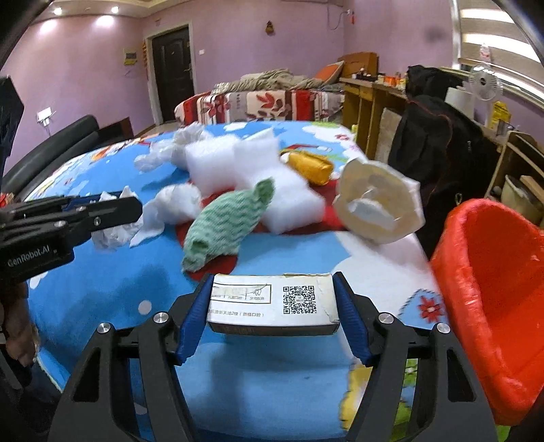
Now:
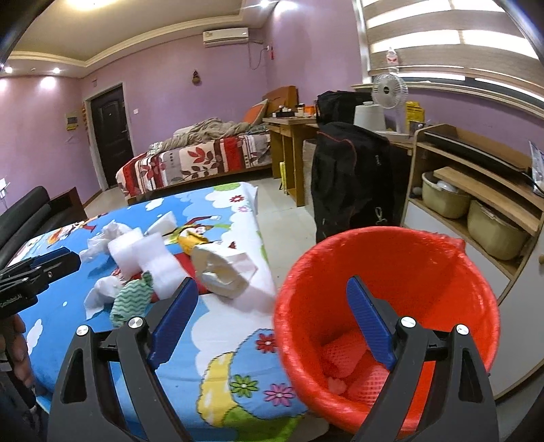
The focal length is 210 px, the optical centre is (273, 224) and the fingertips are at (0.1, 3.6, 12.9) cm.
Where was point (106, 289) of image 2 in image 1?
[182, 200]
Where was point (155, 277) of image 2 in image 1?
[273, 193]
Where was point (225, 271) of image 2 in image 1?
[392, 202]
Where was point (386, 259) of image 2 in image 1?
[501, 242]
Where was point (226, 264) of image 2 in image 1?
[398, 193]
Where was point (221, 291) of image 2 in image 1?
[368, 231]
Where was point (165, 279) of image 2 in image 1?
[291, 198]
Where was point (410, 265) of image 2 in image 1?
[516, 254]
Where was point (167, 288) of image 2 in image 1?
[293, 212]
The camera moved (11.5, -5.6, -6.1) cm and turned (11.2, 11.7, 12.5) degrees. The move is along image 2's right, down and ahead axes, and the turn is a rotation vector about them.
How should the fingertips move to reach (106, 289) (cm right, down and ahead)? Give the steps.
Match in image 1: (182, 200)
Lens distortion: too large to triangulate
Depth ~ 21.2 cm
Right of the camera ~ -23.1 cm
Down from the camera ~ 8.9 cm
Offset = (right, down, depth) - fingertips = (-23.1, 8.9, 21.2) - (0.1, 3.6, 12.9) = (-23.2, 5.3, 8.3) cm
Between the fingers? no
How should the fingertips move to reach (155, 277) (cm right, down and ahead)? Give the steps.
Match in image 1: (273, 193)
Lens distortion: too large to triangulate
Depth ~ 23.5 cm
Right of the camera ~ -15.3 cm
Down from the camera ~ 6.8 cm
Offset = (right, down, depth) - fingertips = (-15.3, 6.8, 23.5) - (0.1, 3.6, 12.9) = (-15.4, 3.2, 10.6) cm
Between the fingers? no
